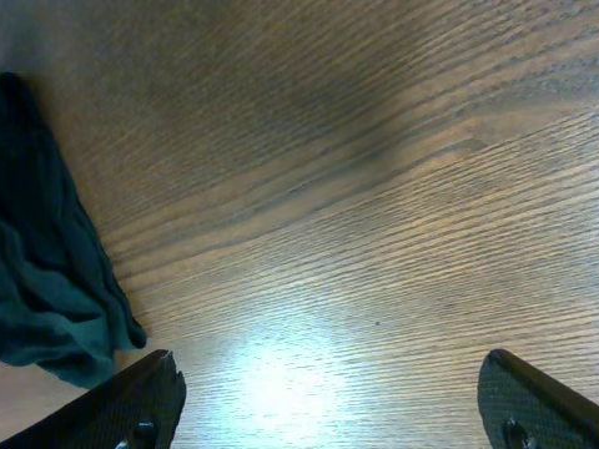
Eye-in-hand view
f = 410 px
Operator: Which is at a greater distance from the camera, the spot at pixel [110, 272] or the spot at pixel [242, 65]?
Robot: The spot at pixel [110, 272].
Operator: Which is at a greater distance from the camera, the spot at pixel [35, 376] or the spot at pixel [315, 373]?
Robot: The spot at pixel [35, 376].
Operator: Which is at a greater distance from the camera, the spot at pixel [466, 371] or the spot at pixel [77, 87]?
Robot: The spot at pixel [77, 87].
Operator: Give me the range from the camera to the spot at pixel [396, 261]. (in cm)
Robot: Roughly 16 cm.
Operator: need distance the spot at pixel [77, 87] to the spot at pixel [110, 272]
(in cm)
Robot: Roughly 10 cm.
